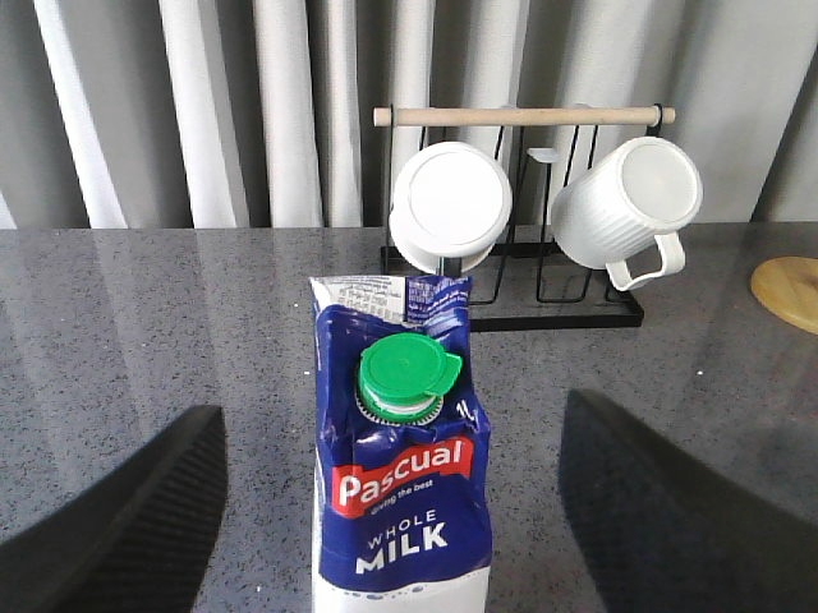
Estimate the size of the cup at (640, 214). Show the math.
Real span ≈ 11.4 cm
Edges: (578, 262), (697, 172)
Span in pixels = √((697 − 578)² + (262 − 172)²) = 149 px
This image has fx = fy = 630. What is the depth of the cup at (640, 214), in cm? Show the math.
Distance from the camera = focal length × real span / span in pixels = 630 × 11.4 / 149 = 48.2 cm
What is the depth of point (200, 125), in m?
0.610
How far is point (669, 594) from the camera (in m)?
0.077
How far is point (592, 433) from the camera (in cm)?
9.8
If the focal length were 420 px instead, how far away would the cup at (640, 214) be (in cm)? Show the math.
Distance from the camera = focal length × real span / span in pixels = 420 × 11.4 / 149 = 32.1 cm
